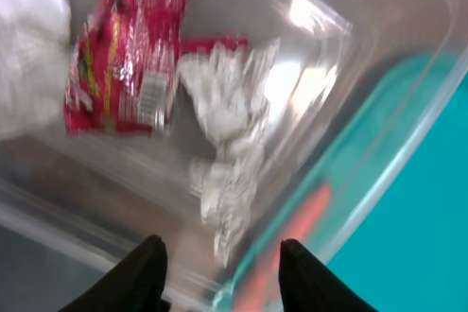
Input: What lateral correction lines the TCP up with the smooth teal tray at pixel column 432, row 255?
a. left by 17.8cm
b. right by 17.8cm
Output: b. right by 17.8cm
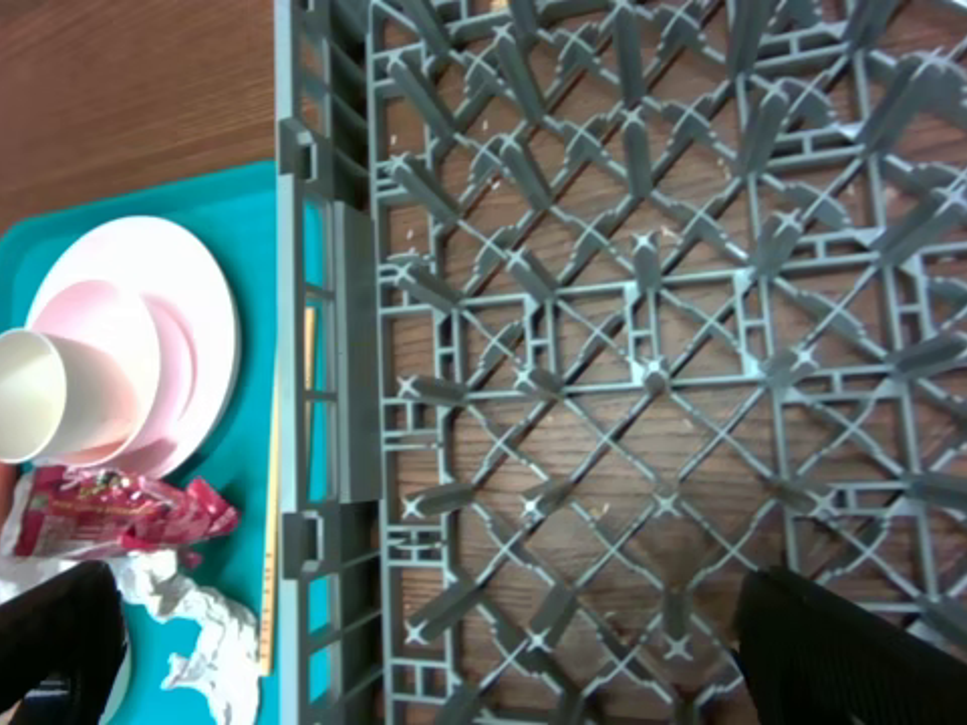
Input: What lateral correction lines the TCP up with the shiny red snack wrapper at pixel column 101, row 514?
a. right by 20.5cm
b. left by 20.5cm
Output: b. left by 20.5cm
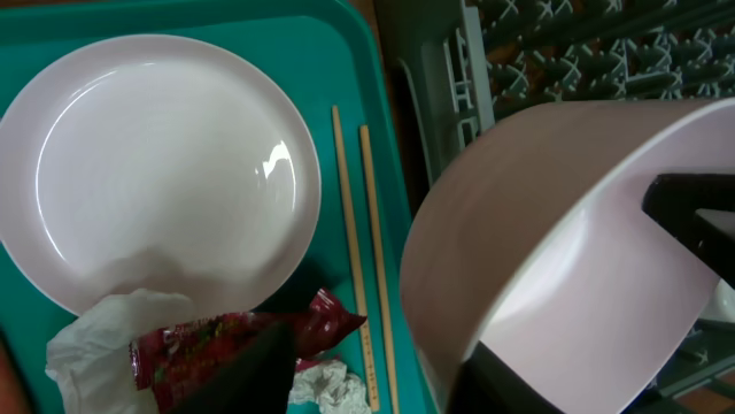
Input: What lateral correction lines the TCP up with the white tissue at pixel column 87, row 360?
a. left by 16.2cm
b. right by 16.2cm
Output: a. left by 16.2cm
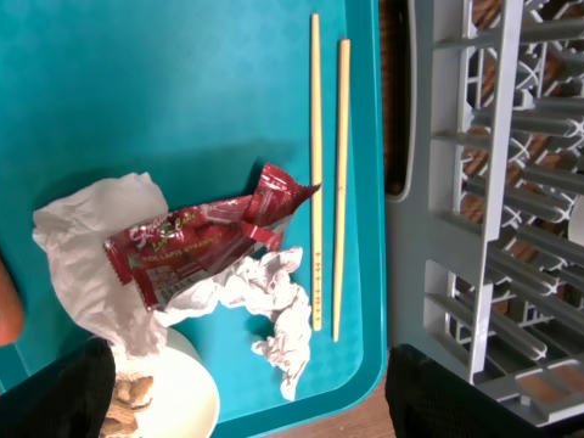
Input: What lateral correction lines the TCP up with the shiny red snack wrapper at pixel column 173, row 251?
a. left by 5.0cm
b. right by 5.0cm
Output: a. left by 5.0cm
